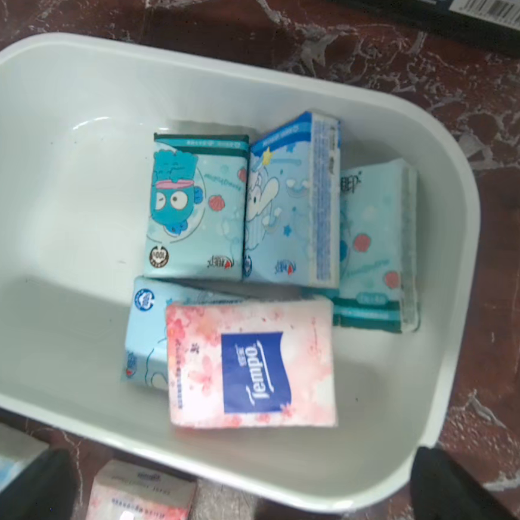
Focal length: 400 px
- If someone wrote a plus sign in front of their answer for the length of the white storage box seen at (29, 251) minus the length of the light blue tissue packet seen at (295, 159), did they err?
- No.
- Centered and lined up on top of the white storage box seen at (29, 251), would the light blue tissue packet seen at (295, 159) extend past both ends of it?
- No.
